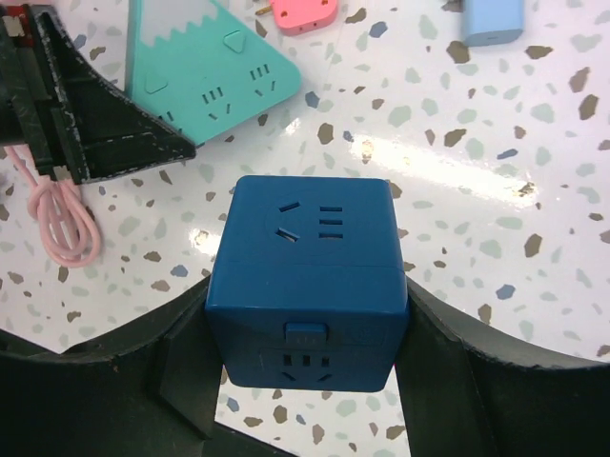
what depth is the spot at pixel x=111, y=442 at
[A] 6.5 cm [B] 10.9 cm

[A]

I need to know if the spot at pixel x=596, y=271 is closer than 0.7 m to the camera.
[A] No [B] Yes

[B]

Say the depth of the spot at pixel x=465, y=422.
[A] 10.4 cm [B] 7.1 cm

[B]

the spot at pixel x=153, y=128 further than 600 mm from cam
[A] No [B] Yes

[A]

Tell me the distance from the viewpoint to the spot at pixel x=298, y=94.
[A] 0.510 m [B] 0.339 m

[B]

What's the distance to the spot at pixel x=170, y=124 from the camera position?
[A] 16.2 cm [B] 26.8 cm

[B]

